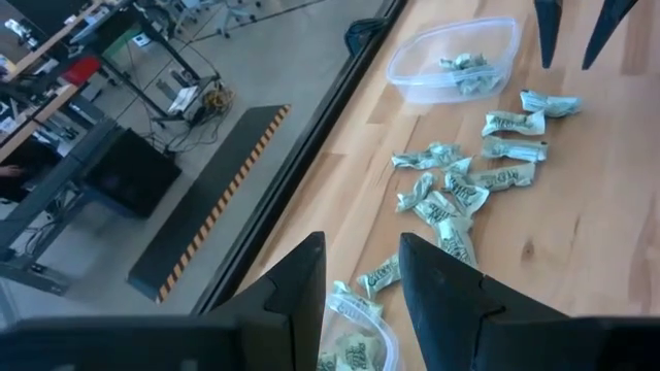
(1) Next: the spot at column 254, row 141 or the spot at column 67, row 129, which is closer to the camera?
Solution: the spot at column 254, row 141
(2) Tell me: the spot at column 578, row 89 or the spot at column 41, row 97, which is nearer the camera?
Solution: the spot at column 578, row 89
(3) Between the spot at column 384, row 288 and the spot at column 454, row 121, which is nearer the lens?
Solution: the spot at column 384, row 288
